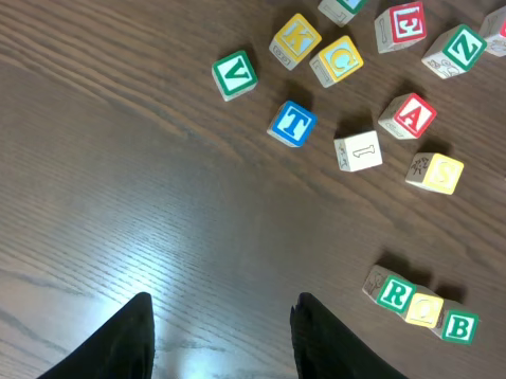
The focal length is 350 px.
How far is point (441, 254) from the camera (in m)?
0.34
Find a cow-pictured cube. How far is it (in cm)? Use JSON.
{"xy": [410, 114], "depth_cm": 29.6}
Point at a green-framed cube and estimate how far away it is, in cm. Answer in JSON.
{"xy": [233, 72], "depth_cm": 28.9}
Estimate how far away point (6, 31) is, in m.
0.31
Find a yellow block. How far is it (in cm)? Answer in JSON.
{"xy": [296, 36], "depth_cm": 28.6}
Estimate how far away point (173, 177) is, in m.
0.33
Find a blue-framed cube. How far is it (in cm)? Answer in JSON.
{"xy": [294, 122], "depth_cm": 29.4}
